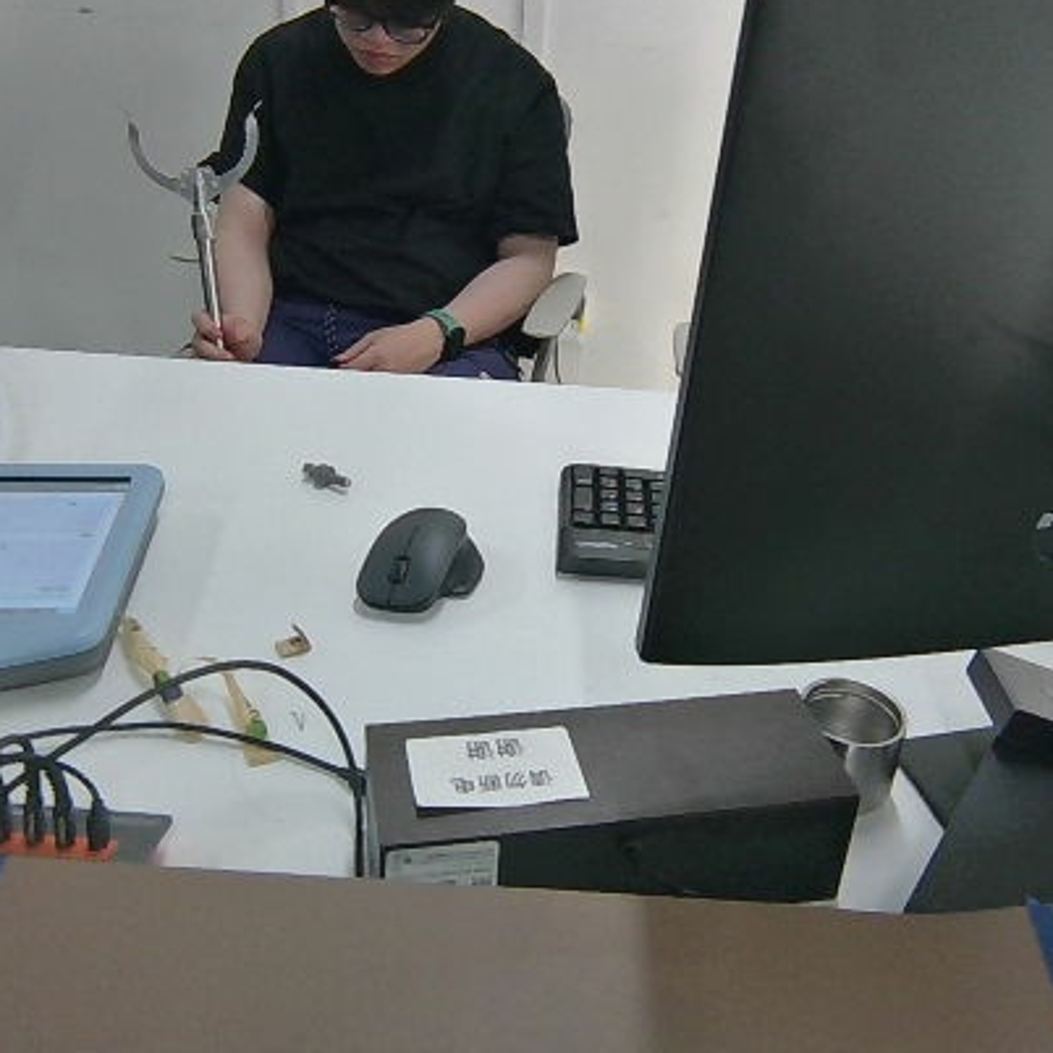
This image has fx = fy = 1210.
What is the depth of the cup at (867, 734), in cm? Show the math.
Real span ≈ 6.2 cm
Edge pixels: (839, 679), (892, 781)
Span in pixels = √((892 - 839)² + (781 - 679)²) = 115 px
Distance from the camera = focal length · real span / span in pixels = 1210 · 6.2 / 115 = 65.2 cm
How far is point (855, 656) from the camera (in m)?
0.554
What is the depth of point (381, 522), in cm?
88.1
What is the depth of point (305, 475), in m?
0.934
